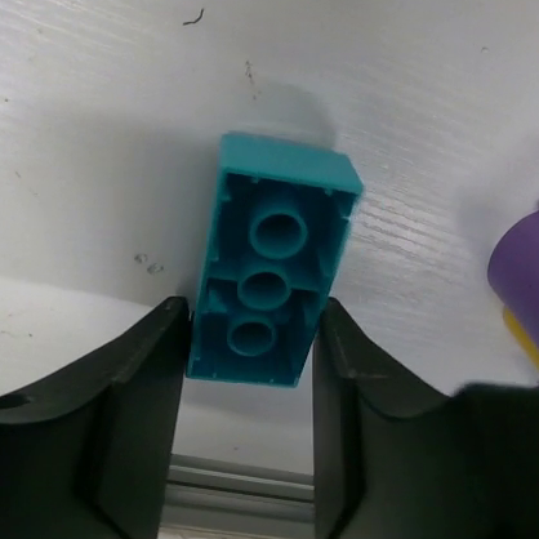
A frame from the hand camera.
In this picture, how far from the camera is the teal brick? Tell me briefly.
Answer: 121 mm, roughly.
Depth reading at the white worktop? Answer in a sentence.
Answer: The depth is 114 mm.
teleop here, will the teal brick fit between the pads at 20 mm open? Write 1 for yes and 0 for no.
Answer: 0
Tell me the actual length of the teal brick. Tell me briefly.
Answer: around 66 mm
